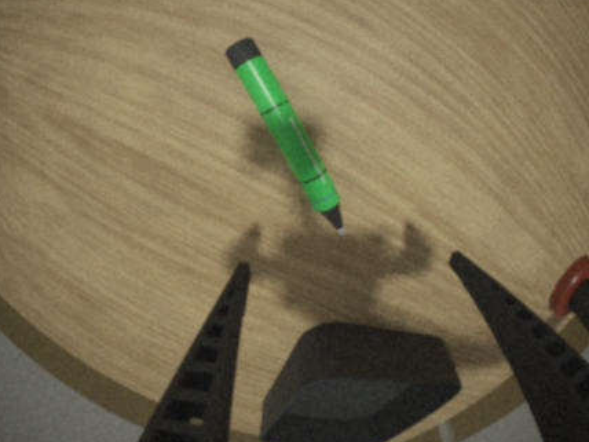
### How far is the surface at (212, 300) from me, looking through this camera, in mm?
227 mm

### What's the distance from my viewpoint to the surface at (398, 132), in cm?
15.6 cm

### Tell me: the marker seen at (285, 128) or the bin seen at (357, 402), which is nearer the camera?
The marker

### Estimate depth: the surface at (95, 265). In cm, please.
22.0 cm

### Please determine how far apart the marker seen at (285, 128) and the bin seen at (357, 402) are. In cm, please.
35.8 cm

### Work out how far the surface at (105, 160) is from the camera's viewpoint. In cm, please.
17.0 cm

